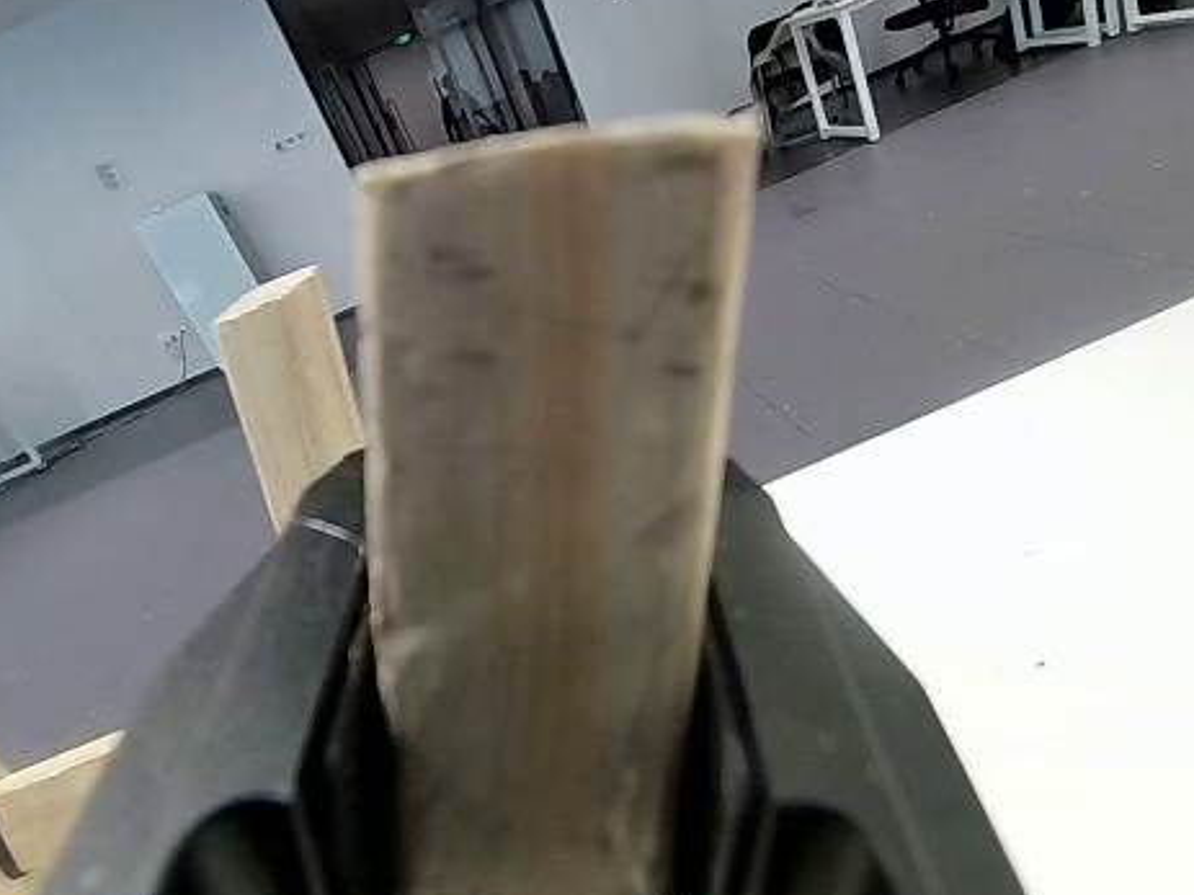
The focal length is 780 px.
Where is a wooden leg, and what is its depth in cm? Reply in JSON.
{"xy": [553, 272], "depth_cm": 5.5}
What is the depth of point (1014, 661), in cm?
28.3
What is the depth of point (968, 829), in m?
0.052
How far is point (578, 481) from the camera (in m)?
0.057
